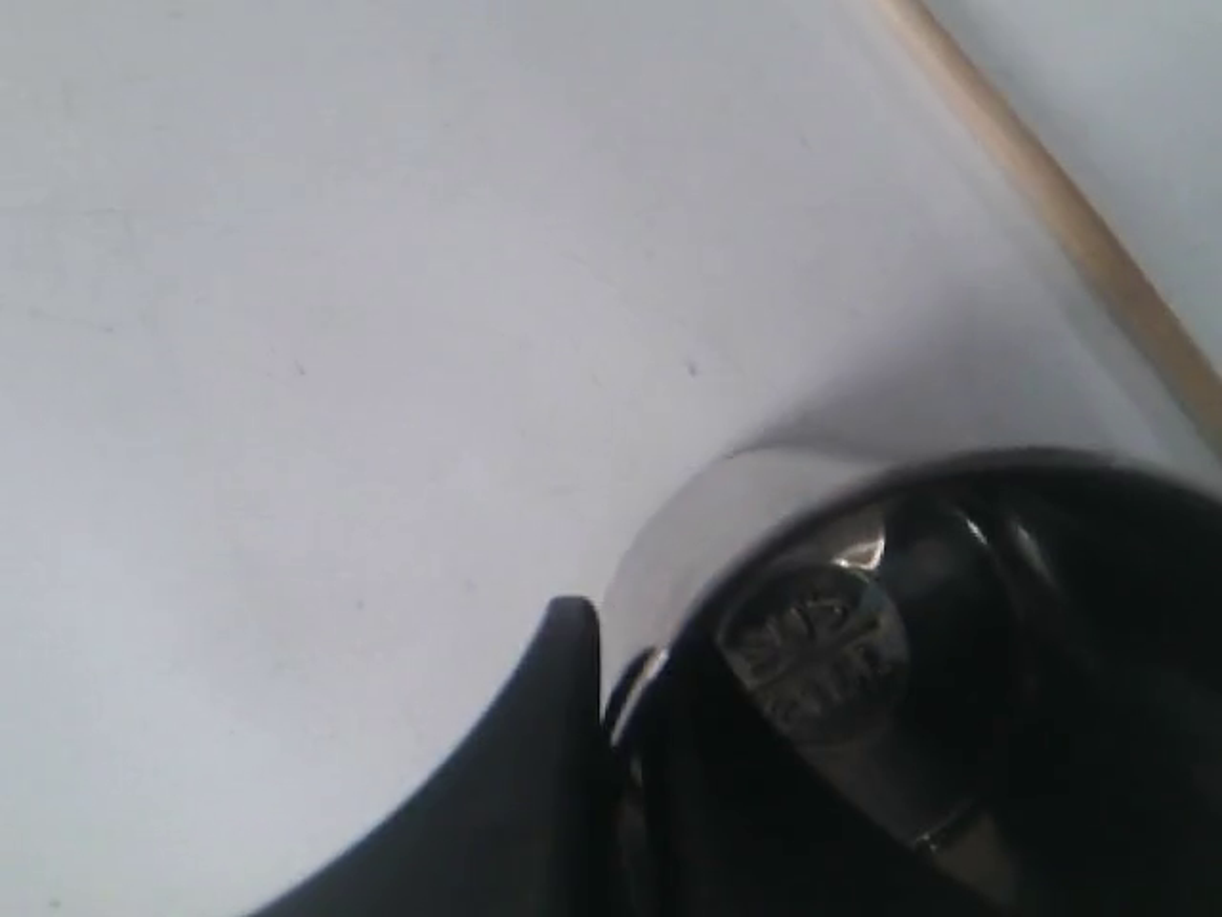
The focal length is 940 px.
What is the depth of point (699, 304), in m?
0.168
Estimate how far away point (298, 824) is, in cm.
15.4
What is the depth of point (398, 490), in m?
0.159
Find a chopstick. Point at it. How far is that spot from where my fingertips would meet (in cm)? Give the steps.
Where the fingertips would meet: pixel (620, 666), depth ≈ 12.0 cm
Chopstick: pixel (1070, 230), depth ≈ 18.0 cm
Ahead = object depth - fingertip depth = 18.0 - 12.0 = 6.0 cm
Right of the fingertips ≈ 8.6 cm
Down from the fingertips ≈ -6.7 cm
Straight-line distance = sqrt(ahead^2 + right^2 + down^2) = sqrt(6.0^2 + 8.6^2 + (-6.7)^2) = 12.4 cm
